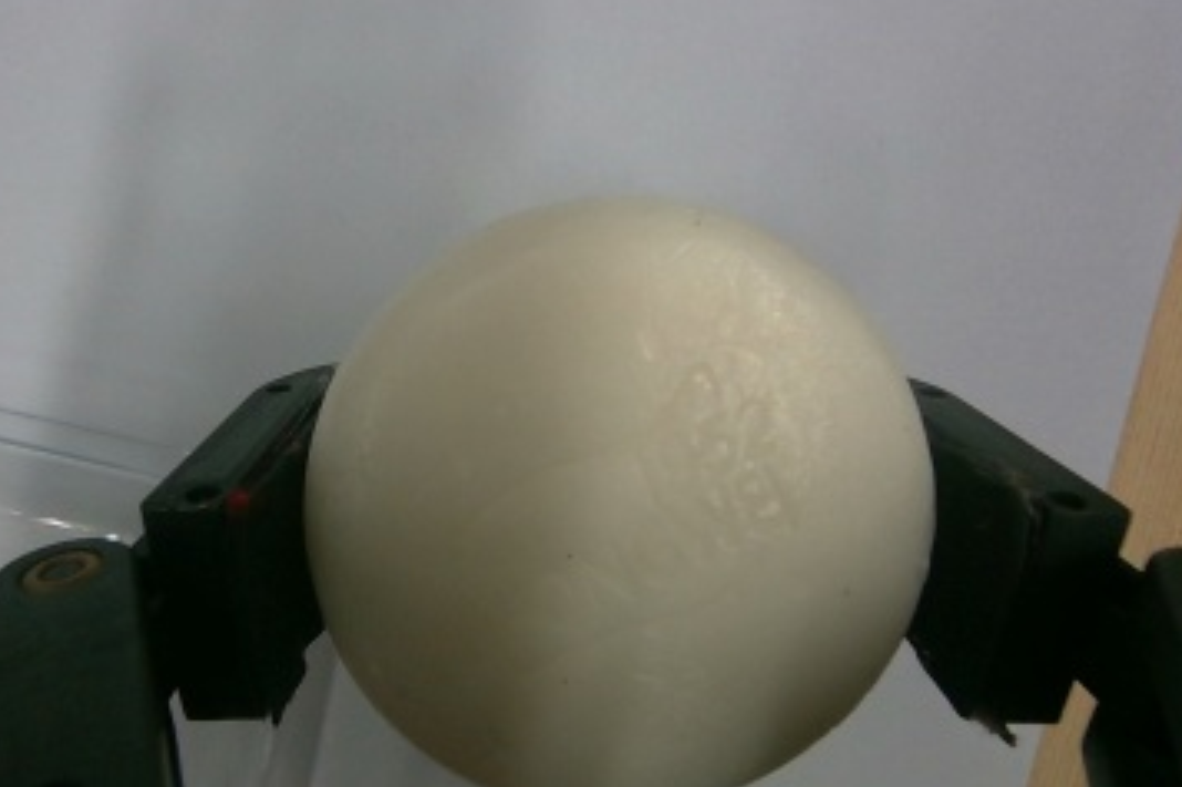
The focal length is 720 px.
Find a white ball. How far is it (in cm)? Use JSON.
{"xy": [622, 483], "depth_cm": 6.5}
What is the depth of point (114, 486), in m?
0.129
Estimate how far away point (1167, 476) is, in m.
0.143
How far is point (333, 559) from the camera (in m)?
0.073
